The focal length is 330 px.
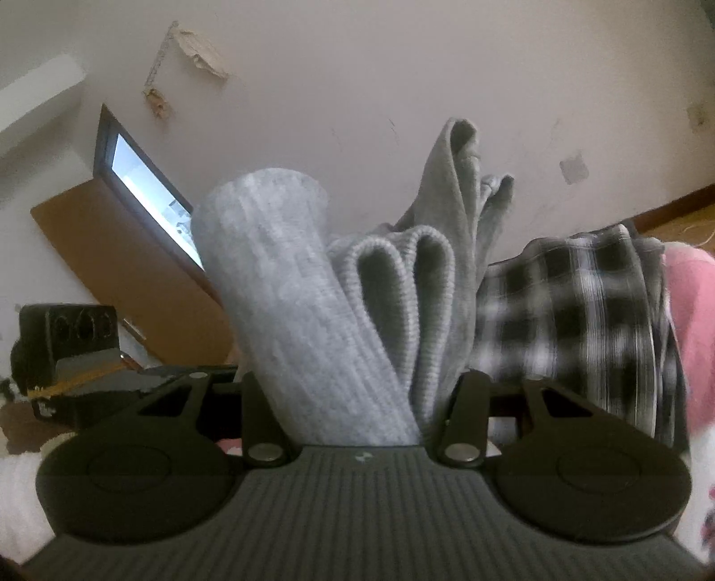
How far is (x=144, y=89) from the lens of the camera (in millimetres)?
1197

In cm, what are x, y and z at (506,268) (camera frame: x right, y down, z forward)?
(16.4, -2.0, 35.2)

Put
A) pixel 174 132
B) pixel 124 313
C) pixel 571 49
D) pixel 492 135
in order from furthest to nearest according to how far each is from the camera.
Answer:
pixel 124 313, pixel 174 132, pixel 492 135, pixel 571 49

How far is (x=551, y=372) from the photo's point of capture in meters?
0.234

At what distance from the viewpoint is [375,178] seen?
1.130 metres

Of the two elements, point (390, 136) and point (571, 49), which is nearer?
point (571, 49)

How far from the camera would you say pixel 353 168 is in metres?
1.135

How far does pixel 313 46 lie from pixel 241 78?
1.150 ft

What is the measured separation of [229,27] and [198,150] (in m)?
0.665

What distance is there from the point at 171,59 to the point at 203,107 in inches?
12.09

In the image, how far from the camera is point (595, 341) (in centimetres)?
21.6

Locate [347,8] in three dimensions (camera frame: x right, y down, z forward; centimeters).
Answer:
(-3.6, -78.3, 69.2)

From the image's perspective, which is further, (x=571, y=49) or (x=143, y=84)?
(x=143, y=84)

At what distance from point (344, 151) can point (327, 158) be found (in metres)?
0.079

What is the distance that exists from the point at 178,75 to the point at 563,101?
1463mm

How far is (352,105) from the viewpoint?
949 millimetres

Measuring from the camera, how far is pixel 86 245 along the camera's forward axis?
164.9 cm

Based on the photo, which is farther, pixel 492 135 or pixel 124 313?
pixel 124 313

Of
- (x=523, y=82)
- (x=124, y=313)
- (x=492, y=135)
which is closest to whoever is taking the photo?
(x=523, y=82)

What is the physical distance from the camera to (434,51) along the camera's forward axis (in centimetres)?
71.5

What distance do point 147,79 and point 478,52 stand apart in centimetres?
148.8

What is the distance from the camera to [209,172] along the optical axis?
1448 millimetres

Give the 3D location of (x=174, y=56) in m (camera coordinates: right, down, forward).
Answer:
(-0.806, -0.995, 1.010)
